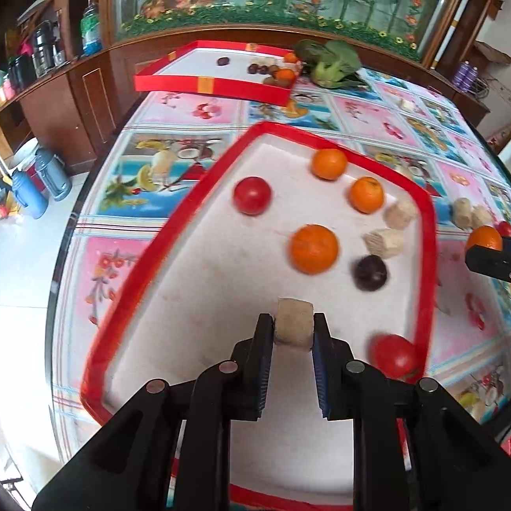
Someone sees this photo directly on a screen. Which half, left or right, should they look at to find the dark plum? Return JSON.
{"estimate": "right"}

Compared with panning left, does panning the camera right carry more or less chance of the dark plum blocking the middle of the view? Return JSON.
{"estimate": "more"}

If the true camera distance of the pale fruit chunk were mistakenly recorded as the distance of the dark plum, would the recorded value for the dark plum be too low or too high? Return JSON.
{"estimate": "too low"}

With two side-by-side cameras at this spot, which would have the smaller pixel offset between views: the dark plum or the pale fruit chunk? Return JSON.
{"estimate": "the dark plum"}

